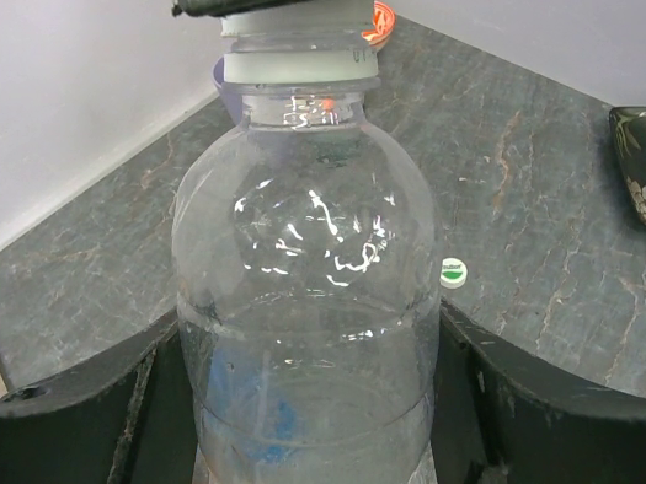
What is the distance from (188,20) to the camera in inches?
26.44

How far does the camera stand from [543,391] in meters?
0.076

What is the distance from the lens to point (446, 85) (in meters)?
0.696

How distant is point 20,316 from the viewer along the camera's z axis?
556 mm

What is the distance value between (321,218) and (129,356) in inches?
1.83

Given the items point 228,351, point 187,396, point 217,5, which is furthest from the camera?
point 187,396

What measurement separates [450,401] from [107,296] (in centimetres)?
52.7

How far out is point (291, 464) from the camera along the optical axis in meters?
0.093

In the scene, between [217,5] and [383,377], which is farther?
[383,377]

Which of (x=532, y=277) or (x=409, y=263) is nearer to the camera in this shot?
(x=409, y=263)

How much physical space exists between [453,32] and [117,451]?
83.1 cm

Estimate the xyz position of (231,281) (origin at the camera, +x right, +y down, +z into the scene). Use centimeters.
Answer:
(-1.6, 0.7, 8.6)

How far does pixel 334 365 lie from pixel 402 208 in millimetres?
32

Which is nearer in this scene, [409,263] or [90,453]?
[90,453]

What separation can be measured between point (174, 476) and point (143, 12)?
65.4 centimetres

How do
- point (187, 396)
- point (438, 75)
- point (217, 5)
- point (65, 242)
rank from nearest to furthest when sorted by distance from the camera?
1. point (217, 5)
2. point (187, 396)
3. point (65, 242)
4. point (438, 75)

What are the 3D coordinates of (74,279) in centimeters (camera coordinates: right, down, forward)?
(-29.9, 4.5, 57.6)

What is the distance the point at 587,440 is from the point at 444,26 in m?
0.846

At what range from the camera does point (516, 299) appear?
50.2 cm

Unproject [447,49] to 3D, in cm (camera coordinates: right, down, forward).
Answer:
(19.2, -29.8, 74.1)

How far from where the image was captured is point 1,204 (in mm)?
613

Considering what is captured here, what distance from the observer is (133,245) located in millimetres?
595

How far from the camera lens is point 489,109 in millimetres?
659
